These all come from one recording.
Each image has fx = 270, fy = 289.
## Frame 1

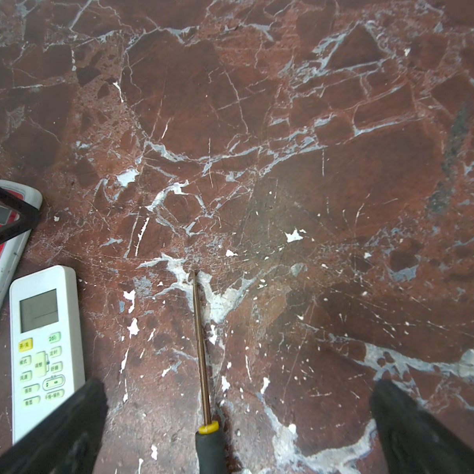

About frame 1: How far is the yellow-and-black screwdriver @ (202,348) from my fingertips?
~102 millimeters

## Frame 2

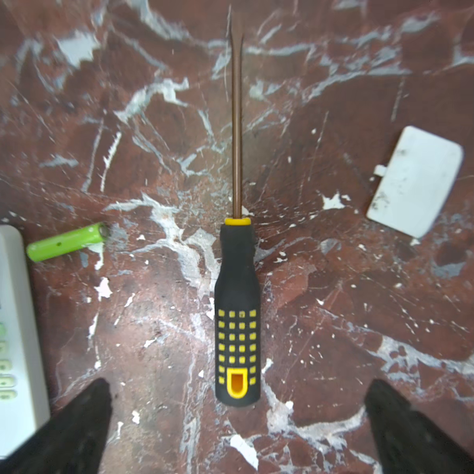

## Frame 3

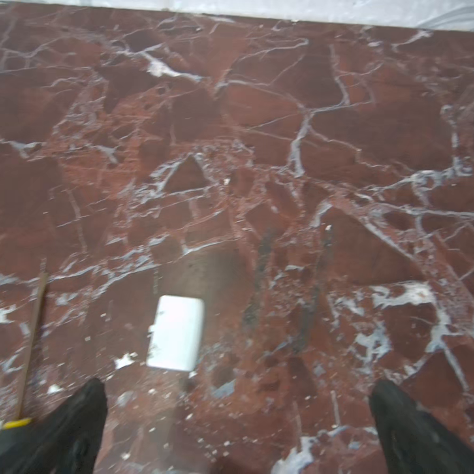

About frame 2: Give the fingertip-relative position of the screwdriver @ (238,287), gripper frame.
Right by 3 millimeters, up by 6 millimeters, forward by 50 millimeters

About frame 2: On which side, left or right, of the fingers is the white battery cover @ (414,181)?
Right

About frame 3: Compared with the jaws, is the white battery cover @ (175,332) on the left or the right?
Left

